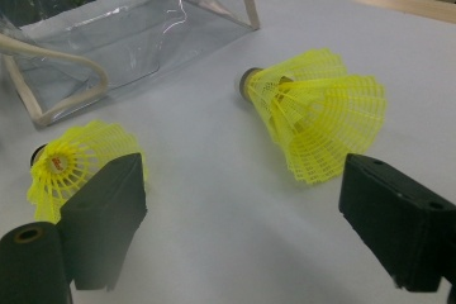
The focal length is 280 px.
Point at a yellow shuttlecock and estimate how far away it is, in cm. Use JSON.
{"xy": [71, 158], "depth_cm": 18.5}
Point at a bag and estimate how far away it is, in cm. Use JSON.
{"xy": [80, 47], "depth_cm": 33.5}
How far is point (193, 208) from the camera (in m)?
0.166
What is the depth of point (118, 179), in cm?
7.8
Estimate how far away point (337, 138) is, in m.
0.174
